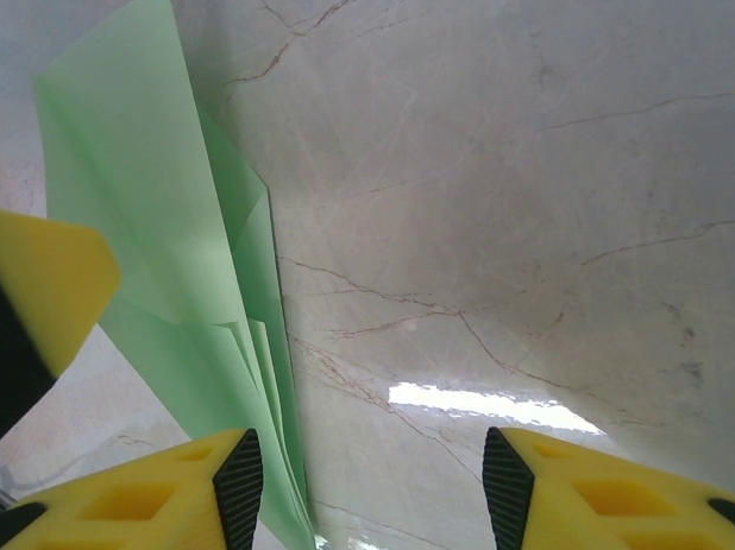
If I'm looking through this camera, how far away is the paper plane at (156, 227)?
16.0 cm

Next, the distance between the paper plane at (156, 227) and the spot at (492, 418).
12.4 cm

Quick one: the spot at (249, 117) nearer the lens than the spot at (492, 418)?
no

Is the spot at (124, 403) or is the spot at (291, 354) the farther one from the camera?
the spot at (124, 403)

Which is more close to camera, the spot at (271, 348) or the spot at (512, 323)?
the spot at (512, 323)

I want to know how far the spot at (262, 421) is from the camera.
16.0 cm

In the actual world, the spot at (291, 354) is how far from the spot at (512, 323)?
7.5 cm

